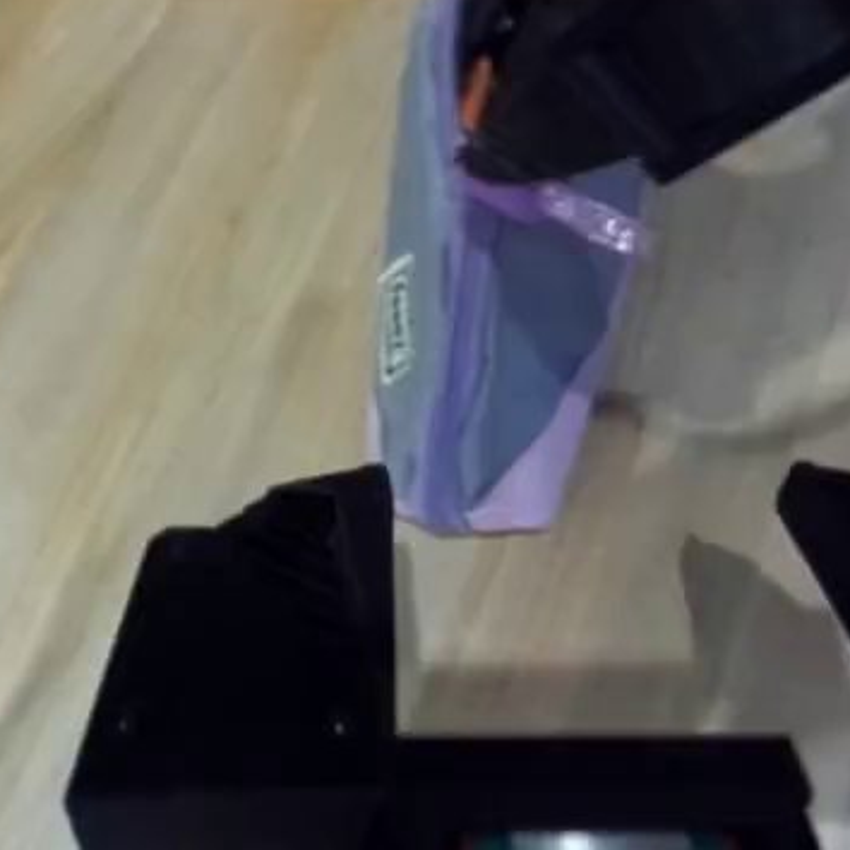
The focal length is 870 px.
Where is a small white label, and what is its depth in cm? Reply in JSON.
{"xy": [399, 349], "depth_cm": 29.1}
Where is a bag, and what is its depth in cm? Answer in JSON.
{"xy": [510, 258], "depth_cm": 25.3}
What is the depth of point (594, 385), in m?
0.300
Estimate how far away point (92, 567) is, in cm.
33.3
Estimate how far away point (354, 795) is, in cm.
12.1
